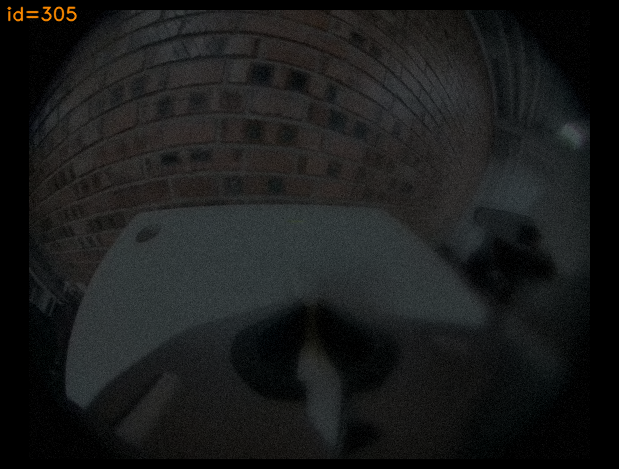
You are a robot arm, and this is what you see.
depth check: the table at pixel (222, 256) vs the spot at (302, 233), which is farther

The spot at (302, 233).

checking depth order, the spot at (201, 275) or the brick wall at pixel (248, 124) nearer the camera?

The spot at (201, 275).

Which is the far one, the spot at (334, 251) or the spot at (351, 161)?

The spot at (351, 161).

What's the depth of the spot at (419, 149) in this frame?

386 mm.

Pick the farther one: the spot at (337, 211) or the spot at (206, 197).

The spot at (337, 211).

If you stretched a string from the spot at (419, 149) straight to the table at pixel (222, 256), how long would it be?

720 mm.

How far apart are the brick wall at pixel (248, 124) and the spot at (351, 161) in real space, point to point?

275 mm.

